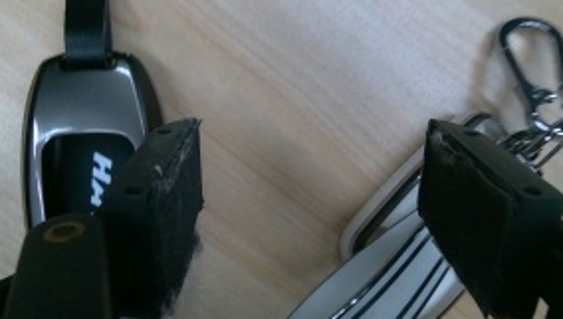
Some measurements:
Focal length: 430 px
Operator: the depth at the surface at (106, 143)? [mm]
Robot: 120 mm
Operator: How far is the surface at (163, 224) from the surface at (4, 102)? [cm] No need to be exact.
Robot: 9 cm
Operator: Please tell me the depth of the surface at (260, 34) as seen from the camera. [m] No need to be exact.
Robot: 0.14 m
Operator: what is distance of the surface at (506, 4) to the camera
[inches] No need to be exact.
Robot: 6 in
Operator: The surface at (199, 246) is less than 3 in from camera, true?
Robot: no
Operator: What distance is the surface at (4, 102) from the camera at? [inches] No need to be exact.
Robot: 5 in
